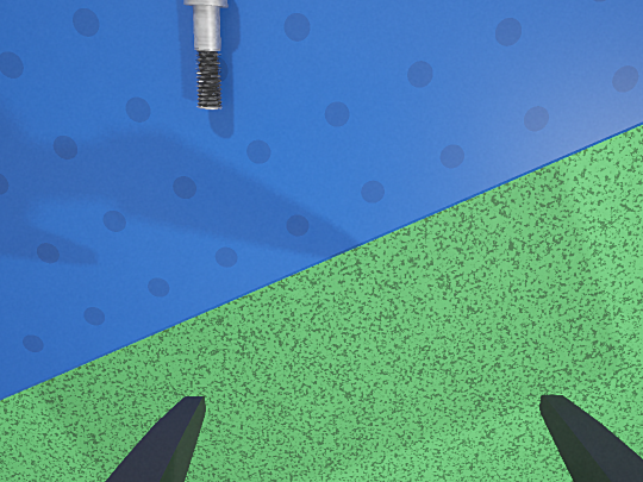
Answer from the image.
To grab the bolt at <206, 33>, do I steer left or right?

left

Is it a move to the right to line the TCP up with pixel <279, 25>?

nope

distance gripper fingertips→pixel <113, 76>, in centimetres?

about 15.8 centimetres

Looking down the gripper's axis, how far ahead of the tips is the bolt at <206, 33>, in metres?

about 0.058 metres

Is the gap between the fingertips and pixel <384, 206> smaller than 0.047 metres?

nope

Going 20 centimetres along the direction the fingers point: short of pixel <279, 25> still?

nope

